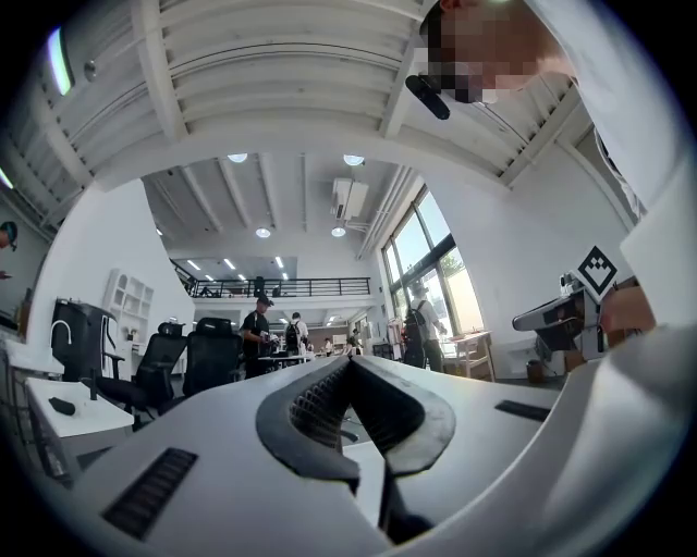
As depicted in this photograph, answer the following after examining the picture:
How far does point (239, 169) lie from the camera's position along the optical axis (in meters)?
4.594

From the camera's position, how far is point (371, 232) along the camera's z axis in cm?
664.6

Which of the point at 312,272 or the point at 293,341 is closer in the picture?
the point at 293,341

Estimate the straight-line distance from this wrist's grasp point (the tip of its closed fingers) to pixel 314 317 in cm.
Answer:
799.6

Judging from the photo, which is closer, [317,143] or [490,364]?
[317,143]

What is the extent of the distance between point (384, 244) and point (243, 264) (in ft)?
23.479

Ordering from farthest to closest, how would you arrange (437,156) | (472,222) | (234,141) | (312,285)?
1. (312,285)
2. (472,222)
3. (437,156)
4. (234,141)

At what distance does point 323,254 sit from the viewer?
7.842 metres

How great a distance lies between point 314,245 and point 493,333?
7.457 metres

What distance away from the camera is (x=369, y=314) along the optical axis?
723.9 cm

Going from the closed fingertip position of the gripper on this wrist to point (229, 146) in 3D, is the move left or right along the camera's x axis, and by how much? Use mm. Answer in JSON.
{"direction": "left", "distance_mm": 1037}

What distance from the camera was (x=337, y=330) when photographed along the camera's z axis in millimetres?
7872

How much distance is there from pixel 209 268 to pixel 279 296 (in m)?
4.700

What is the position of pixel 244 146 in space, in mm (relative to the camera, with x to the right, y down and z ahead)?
(-892, -1120, 1050)

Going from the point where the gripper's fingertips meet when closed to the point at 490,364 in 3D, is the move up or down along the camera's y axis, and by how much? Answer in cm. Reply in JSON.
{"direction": "down", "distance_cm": 116.1}

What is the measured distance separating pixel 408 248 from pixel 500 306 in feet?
11.963

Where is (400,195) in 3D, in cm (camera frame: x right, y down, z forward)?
(166.1, -259.3, 481.4)

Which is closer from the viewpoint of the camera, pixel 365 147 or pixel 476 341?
pixel 365 147

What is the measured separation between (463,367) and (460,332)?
5.272 feet

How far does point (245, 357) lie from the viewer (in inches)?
79.07

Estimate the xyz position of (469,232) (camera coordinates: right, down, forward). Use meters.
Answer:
(2.287, -0.826, 2.623)

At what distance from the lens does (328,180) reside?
5488 mm

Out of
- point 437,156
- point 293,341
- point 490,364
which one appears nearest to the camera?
point 437,156

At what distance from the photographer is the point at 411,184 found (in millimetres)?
4282

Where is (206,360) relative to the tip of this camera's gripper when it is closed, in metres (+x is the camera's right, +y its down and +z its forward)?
(-1.280, 0.709, 0.992)

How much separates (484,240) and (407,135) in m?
2.190

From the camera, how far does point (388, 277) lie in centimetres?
677.3
